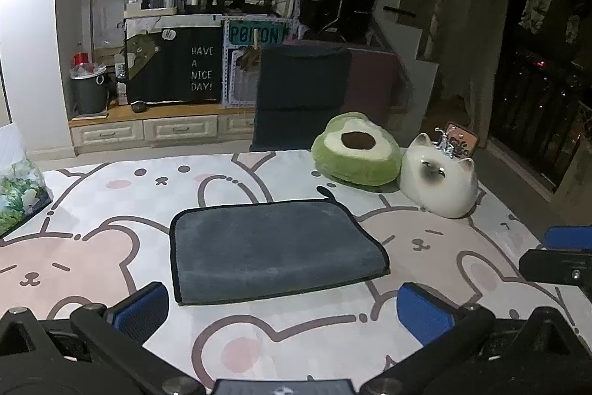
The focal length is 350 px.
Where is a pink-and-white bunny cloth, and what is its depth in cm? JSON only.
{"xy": [52, 275], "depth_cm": 41.4}
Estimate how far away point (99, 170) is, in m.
0.63
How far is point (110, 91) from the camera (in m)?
2.06
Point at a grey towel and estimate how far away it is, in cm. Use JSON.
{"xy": [274, 251], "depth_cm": 49.4}
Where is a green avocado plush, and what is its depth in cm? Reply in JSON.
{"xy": [358, 156], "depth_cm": 62.1}
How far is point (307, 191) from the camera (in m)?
0.64
